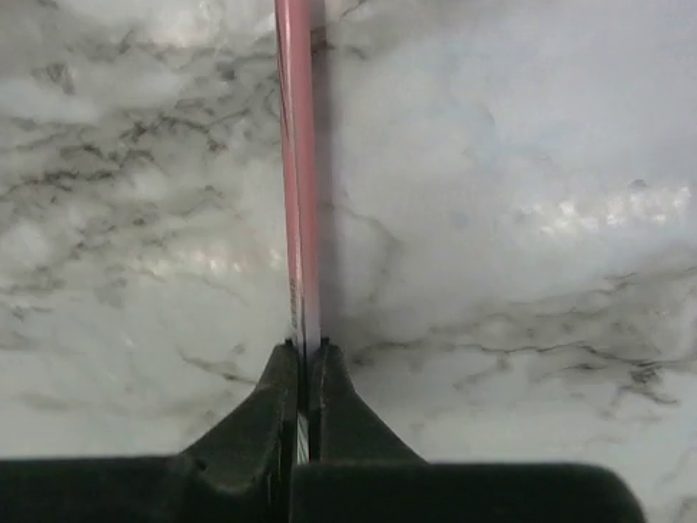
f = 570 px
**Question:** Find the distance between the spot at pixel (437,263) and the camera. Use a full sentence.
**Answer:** Along the camera's viewing axis, the spot at pixel (437,263) is 0.137 metres out.

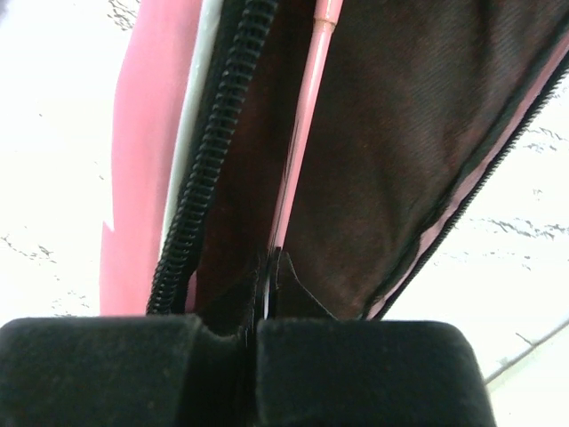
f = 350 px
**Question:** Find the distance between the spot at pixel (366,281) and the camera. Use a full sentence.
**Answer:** Along the camera's viewing axis, the spot at pixel (366,281) is 0.229 metres out.

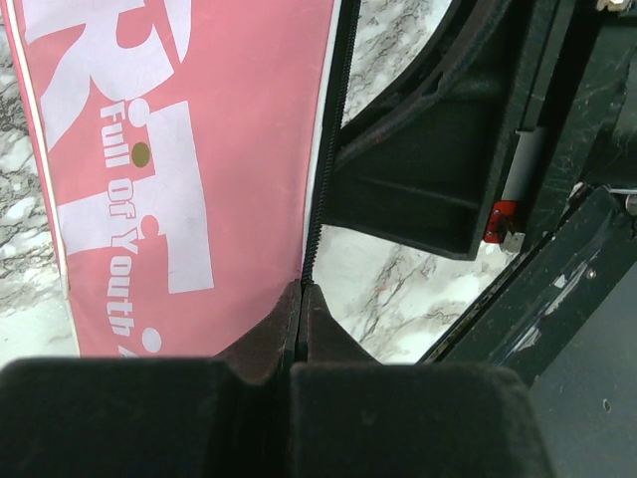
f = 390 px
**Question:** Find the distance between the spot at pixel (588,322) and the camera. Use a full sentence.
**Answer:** Along the camera's viewing axis, the spot at pixel (588,322) is 0.469 metres out.

